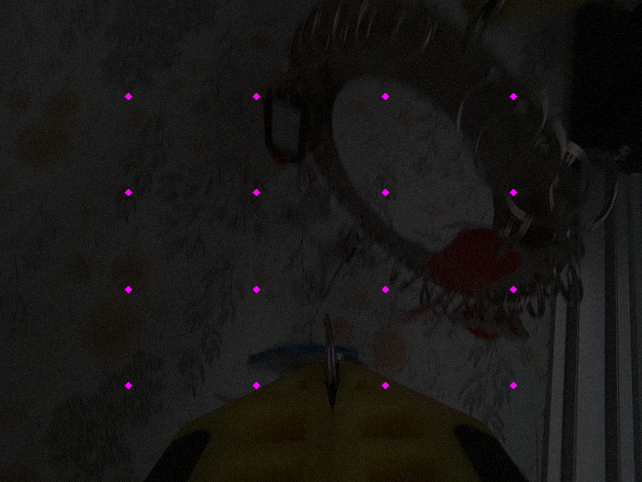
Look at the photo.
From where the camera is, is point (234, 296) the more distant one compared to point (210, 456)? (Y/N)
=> Y.
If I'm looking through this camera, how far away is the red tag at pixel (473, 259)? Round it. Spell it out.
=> Five inches.
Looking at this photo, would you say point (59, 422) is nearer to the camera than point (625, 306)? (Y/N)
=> Y.
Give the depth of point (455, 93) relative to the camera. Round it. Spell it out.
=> Four inches.
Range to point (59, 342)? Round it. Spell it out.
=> Eleven inches.
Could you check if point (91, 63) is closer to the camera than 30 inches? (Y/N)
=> Y.
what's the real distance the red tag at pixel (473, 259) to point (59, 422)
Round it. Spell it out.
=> Eleven inches.
